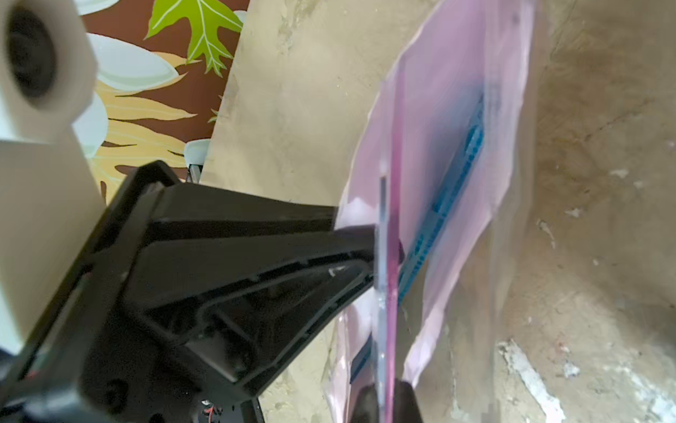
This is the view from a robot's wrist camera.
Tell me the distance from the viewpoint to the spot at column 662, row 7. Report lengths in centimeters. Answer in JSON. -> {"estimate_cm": 11.1}
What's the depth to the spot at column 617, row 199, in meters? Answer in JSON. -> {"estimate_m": 0.119}
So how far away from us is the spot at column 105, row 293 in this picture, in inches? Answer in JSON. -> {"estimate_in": 4.3}
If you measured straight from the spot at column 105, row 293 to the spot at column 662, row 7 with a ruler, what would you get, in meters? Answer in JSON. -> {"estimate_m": 0.192}
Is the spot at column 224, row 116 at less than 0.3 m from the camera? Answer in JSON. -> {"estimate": false}
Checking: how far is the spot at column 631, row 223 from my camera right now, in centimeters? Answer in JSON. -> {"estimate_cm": 11.5}
